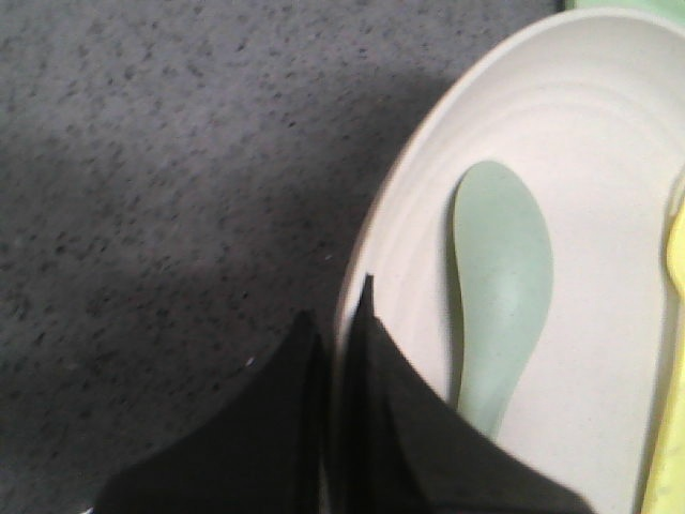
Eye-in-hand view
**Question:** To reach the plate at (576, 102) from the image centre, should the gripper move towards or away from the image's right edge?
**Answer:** Towards.

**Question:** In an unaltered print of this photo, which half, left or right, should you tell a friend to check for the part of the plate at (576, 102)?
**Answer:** Right.

